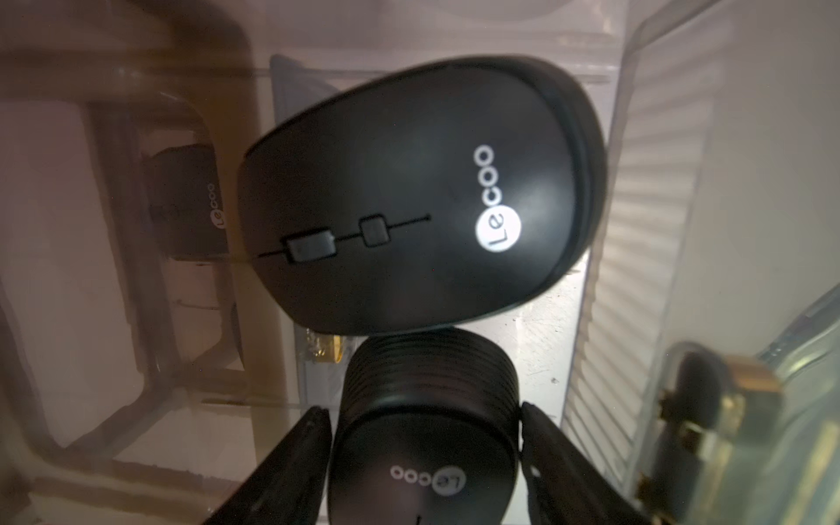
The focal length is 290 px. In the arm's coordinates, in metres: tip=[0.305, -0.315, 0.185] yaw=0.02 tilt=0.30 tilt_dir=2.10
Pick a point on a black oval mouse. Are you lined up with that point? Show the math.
Black oval mouse: at (421, 195)
Spot straight below the gripper: (421, 424)
Offset right in the image ~ 0.002 m
Offset up in the image ~ 0.069 m
Image right, in the arm's axes = (cos(yaw), sin(yaw)) = (cos(0.02), sin(0.02)) = (1.000, 0.020)
Image up, in the arm's axes = (-sin(yaw), cos(yaw)) = (-0.020, 1.000)
Move = offset right * image right + offset up * image up = 0.002 * (1.000, 0.020) + 0.069 * (-0.020, 1.000) = (0.001, 0.069) m
New position = tip + move = (0.305, -0.315) + (0.001, 0.069) = (0.306, -0.246) m
Distance to move = sqrt(0.001**2 + 0.069**2) = 0.069 m
Lined up (within 0.02 m)? 0.069 >= 0.02, so no
